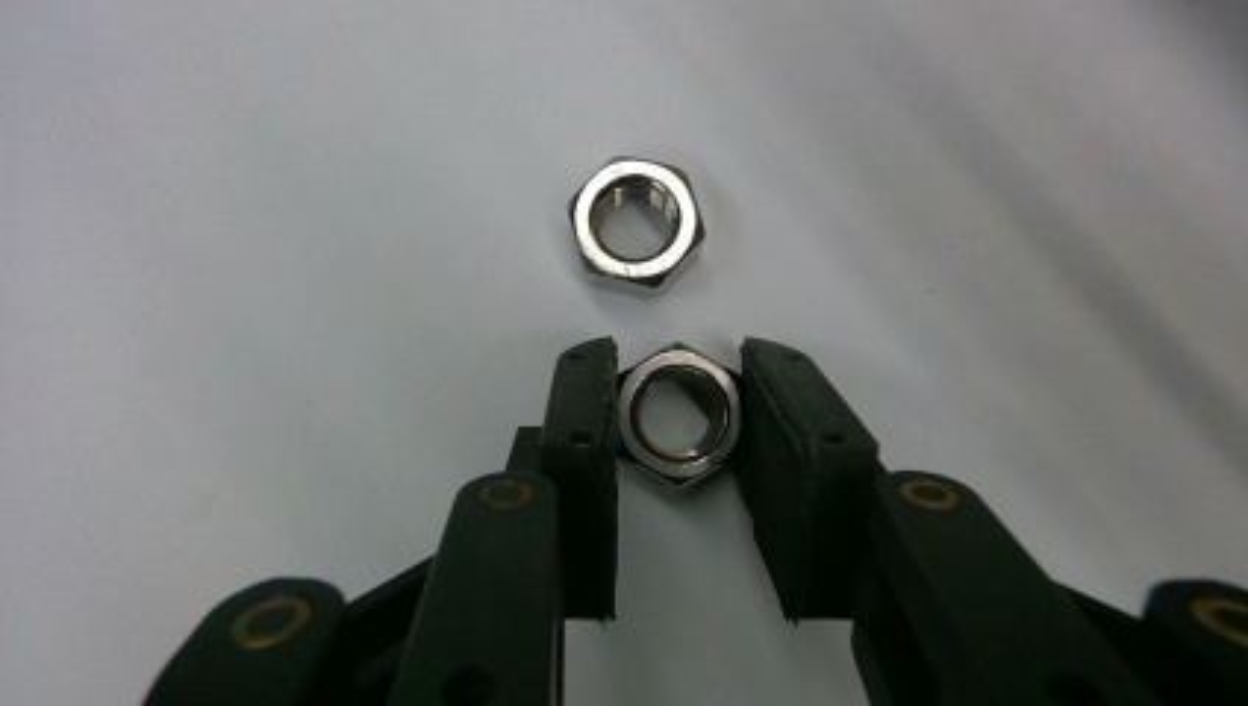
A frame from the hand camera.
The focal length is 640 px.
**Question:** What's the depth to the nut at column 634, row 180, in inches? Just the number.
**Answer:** 4.3

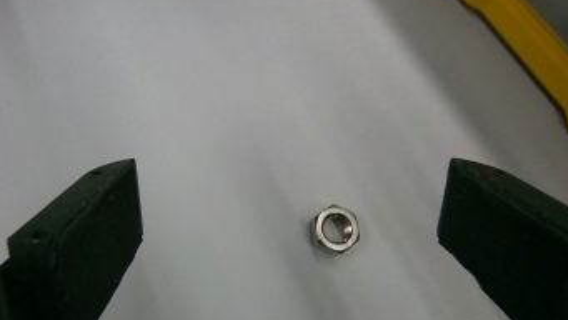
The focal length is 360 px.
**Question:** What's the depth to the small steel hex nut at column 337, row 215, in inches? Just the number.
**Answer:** 7.0

